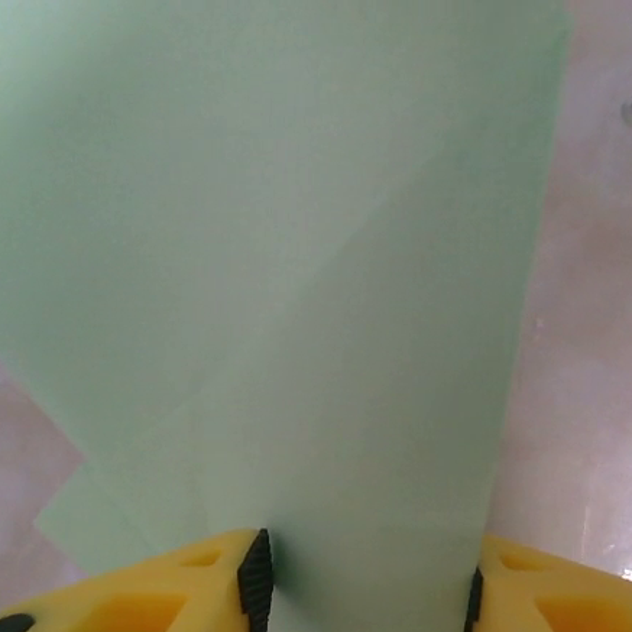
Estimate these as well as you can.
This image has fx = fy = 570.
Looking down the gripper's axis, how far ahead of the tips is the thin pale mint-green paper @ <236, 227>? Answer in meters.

Roughly 0.050 meters.

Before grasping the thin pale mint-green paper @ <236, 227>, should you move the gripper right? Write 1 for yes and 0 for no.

0

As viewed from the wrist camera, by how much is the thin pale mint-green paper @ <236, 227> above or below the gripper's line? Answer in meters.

0.043 meters up.

